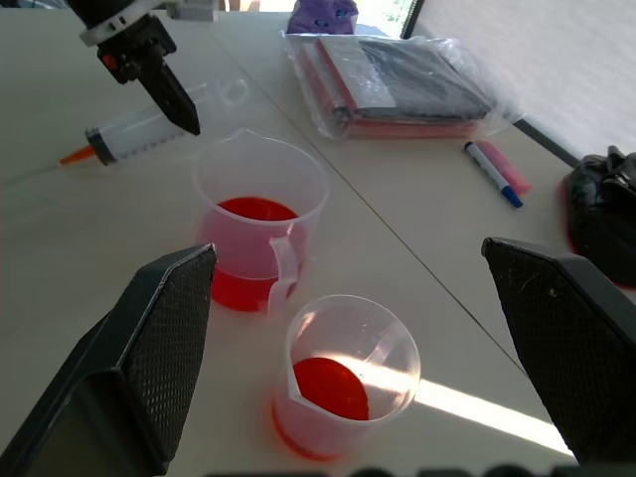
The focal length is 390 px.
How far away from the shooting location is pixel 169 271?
75 mm

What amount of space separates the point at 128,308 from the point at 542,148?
734mm

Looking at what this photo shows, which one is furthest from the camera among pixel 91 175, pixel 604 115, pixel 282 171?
pixel 604 115

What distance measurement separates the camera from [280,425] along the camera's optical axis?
248mm

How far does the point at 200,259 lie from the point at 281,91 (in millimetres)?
522

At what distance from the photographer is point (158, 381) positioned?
0.216 ft

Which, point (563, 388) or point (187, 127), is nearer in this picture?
point (563, 388)

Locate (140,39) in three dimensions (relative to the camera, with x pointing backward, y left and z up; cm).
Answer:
(-29.4, 13.3, 15.2)

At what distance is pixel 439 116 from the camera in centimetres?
53.9

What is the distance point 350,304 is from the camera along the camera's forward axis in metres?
0.235

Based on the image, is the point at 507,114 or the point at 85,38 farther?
the point at 507,114

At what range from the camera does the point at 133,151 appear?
360 millimetres

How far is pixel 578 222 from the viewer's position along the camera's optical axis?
0.474 m

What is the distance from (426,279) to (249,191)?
0.630 ft

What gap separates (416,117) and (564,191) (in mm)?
241

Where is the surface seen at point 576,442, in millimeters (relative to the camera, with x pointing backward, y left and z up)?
(-69, -47, -36)

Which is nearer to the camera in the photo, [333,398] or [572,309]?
[572,309]

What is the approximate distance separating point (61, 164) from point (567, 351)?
0.422 meters

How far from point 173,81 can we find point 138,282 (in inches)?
11.90

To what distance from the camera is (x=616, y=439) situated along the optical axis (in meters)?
0.062

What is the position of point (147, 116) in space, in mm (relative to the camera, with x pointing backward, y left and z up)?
(-350, 151, 110)

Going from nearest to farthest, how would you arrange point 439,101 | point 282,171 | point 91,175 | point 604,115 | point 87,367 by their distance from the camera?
point 87,367
point 282,171
point 91,175
point 439,101
point 604,115

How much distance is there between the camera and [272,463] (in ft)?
0.800
